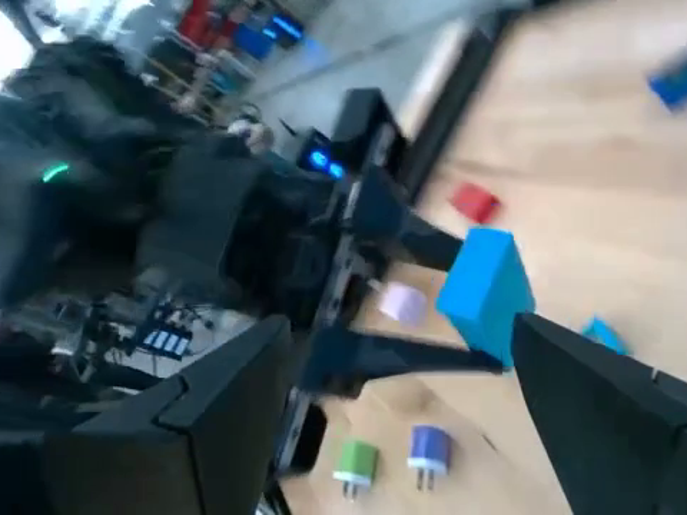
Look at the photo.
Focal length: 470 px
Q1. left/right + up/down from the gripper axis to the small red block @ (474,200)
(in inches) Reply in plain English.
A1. The sideways and vertical offset from the gripper's axis to the small red block @ (474,200) is 4 inches right and 3 inches down.

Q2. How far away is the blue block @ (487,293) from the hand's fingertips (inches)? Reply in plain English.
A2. The fingertips are 2 inches from the blue block @ (487,293).

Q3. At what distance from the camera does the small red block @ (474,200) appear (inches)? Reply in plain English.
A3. The small red block @ (474,200) sits about 21 inches away.

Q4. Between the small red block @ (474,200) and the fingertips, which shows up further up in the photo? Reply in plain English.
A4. In the photo, the small red block @ (474,200) appears further up.

